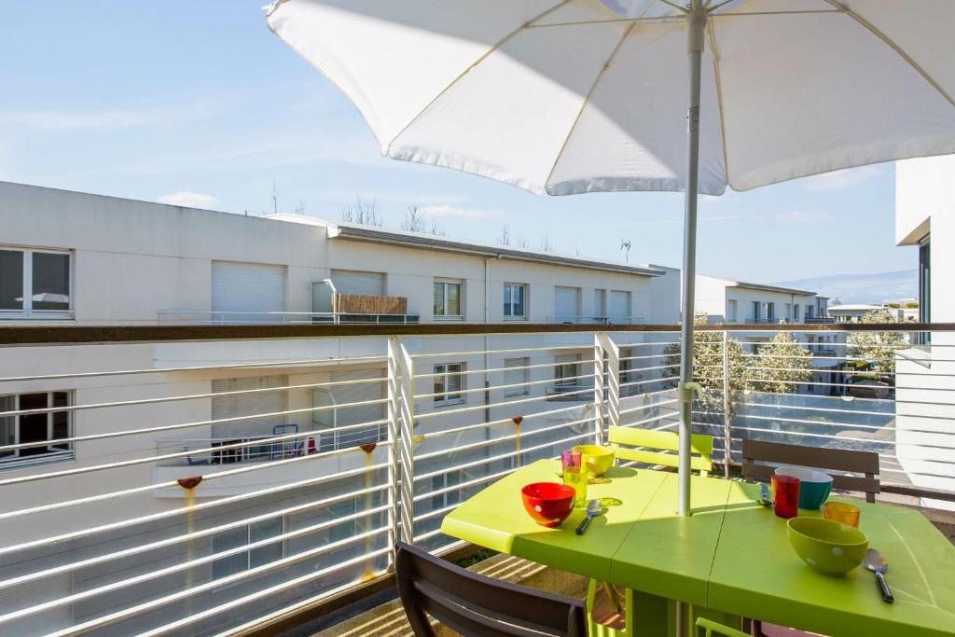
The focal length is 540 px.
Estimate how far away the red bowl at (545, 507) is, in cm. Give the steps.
Opposite edges: (521, 497), (575, 497)
True size parallel to the image plane ≈ 14.3 cm
Apparent size = 575 − 521 = 54 px
Distance = focal length × true size / apparent size = 540 × 14.3 / 54 = 143.0 cm
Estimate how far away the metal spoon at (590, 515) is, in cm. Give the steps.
Opposite edges: (602, 503), (575, 531)
True size parallel to the image plane ≈ 11.0 cm
Apparent size = √((602 − 575)² + (531 − 503)²) = 39 px
Distance = focal length × true size / apparent size = 540 × 11.0 / 39 = 152.3 cm
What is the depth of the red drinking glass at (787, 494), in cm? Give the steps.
Opposite edges: (785, 474), (785, 519)
True size parallel to the image plane ≈ 12.4 cm
Apparent size = 519 − 474 = 45 px
Distance = focal length × true size / apparent size = 540 × 12.4 / 45 = 148.8 cm
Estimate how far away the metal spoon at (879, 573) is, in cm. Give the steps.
Opposite edges: (867, 550), (894, 600)
True size parallel to the image plane ≈ 12.5 cm
Apparent size = √((894 − 867)² + (600 − 550)²) = 57 px
Distance = focal length × true size / apparent size = 540 × 12.5 / 57 = 118.4 cm
